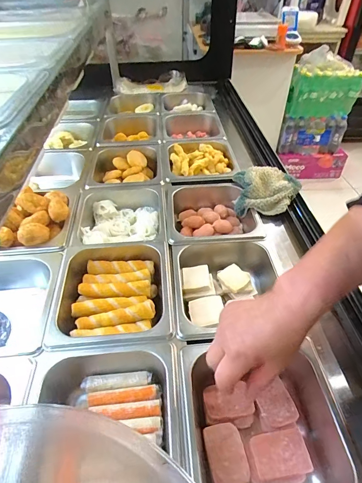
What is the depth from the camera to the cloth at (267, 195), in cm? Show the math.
Edges: (233, 181), (299, 181)
Actual size parallel to the image plane: about 11.9 cm
Apparent size = 299 - 233 = 66 px
Focal length: about 320 px
Depth = focal length * actual size / apparent size = 320 * 11.9 / 66 = 57.7 cm
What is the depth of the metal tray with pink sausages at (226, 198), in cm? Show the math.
Edges: (167, 230), (263, 223)
Actual size parallel to the image plane: about 17.7 cm
Apparent size = sqrt((263 - 167)^2 + (230 - 223)^2) = 96 px
Depth = focal length * actual size / apparent size = 320 * 17.7 / 96 = 59.0 cm
